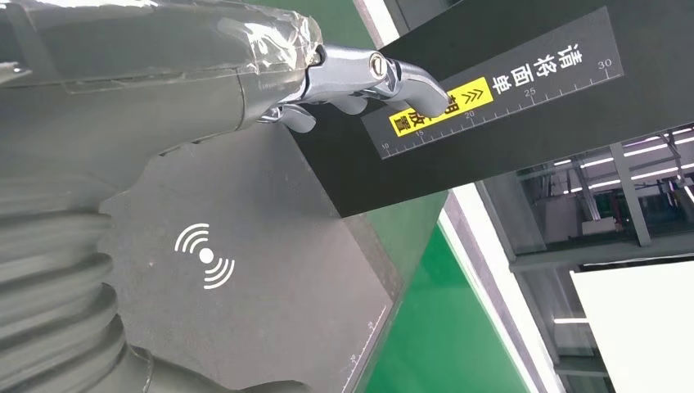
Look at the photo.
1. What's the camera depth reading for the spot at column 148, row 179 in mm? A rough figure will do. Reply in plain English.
Looking through the camera, the spot at column 148, row 179 is about 263 mm away.
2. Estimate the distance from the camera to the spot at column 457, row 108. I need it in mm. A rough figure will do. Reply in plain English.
The distance between the lens and the spot at column 457, row 108 is 300 mm.
